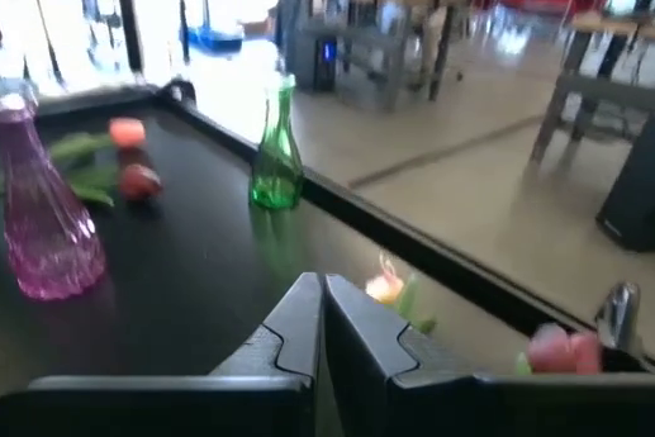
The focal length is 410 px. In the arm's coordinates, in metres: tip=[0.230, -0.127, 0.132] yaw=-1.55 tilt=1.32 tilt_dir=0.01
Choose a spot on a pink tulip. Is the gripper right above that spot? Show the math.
Pink tulip: pixel (561, 354)
Where the gripper would land: below the image
Gap right in the image ≈ 0.156 m
Gap up in the image ≈ 0.075 m
Image right, in the arm's axes = (cos(yaw), sin(yaw)) = (cos(-1.55), sin(-1.55)) = (0.021, -1.000)
Image up, in the arm's axes = (-sin(yaw), cos(yaw)) = (1.000, 0.021)
Move = gap right · image right + gap up · image up = 0.156 · (0.021, -1.000) + 0.075 · (1.000, 0.021) = (0.078, -0.154) m
New position = tip + move = (0.230, -0.127) + (0.078, -0.154) = (0.308, -0.281) m
Distance to move = √(0.078² + (-0.154)²) = 0.173 m
Lined up (within 0.02 m)? 0.173 ≥ 0.02, so no
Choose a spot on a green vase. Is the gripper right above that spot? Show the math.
Green vase: pixel (276, 171)
Where the gripper would land: below the image
Gap right in the image ≈ -0.020 m
Gap up in the image ≈ 0.284 m
Image right, in the arm's axes = (cos(yaw), sin(yaw)) = (cos(-1.55), sin(-1.55)) = (0.021, -1.000)
Image up, in the arm's axes = (-sin(yaw), cos(yaw)) = (1.000, 0.021)
Move = gap right · image right + gap up · image up = -0.020 · (0.021, -1.000) + 0.284 · (1.000, 0.021) = (0.284, 0.026) m
New position = tip + move = (0.230, -0.127) + (0.284, 0.026) = (0.514, -0.101) m
Distance to move = √(0.284² + 0.026²) = 0.285 m
Lined up (within 0.02 m)? 0.285 ≥ 0.02, so no
